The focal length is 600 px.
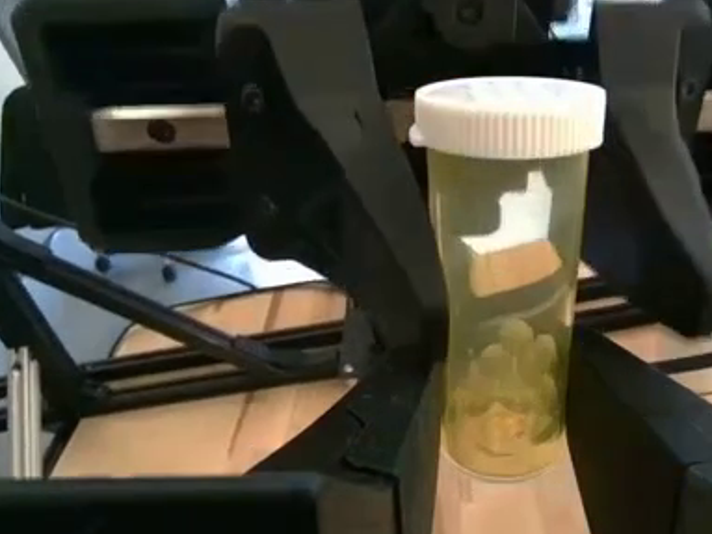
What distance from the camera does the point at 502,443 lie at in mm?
92

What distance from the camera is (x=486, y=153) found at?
0.077m

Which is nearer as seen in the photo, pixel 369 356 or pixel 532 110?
pixel 532 110

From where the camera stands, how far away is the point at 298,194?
12.4 cm

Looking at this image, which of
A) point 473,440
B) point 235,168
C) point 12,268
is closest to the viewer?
point 473,440

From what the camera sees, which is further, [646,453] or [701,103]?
[701,103]

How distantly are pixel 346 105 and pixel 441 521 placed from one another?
0.455m

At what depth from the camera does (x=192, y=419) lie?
26.18 inches

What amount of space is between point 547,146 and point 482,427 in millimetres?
45

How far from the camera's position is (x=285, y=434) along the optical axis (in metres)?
0.615

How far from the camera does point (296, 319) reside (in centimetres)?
75.6

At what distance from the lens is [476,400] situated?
9.2 cm

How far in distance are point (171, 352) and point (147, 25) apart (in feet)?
2.120

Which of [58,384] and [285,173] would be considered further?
[58,384]

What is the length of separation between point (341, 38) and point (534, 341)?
0.224ft

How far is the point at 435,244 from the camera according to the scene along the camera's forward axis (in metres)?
0.094

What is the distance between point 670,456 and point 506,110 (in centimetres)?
4.5

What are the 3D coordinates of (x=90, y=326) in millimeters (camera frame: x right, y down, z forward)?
(-317, 71, 784)

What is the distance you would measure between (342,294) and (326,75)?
66.4 centimetres

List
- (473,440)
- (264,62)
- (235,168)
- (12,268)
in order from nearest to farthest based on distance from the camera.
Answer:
(473,440) < (264,62) < (235,168) < (12,268)

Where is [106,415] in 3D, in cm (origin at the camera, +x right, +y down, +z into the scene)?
(-26.6, 16.1, 70.1)

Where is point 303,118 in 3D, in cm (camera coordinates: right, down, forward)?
(-0.9, -2.6, 10.8)

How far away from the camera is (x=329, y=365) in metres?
0.658
